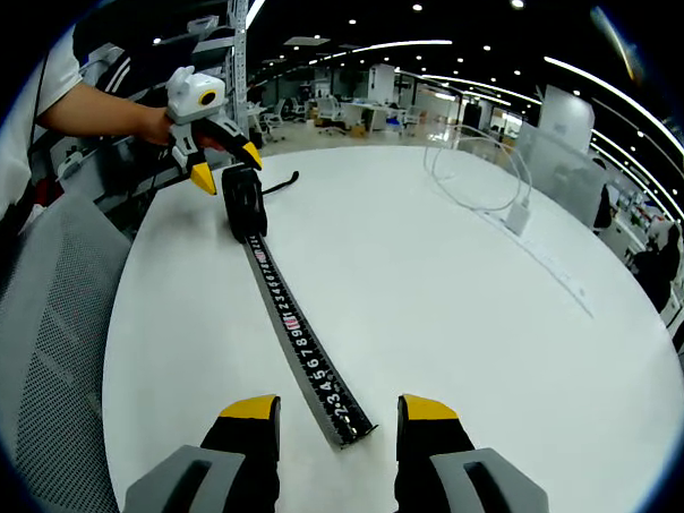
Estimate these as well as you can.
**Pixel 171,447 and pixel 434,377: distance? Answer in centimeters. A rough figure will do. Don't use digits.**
Twenty-one centimetres.

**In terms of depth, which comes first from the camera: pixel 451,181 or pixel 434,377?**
Pixel 434,377.

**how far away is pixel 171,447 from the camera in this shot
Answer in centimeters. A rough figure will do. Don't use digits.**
Nine centimetres.

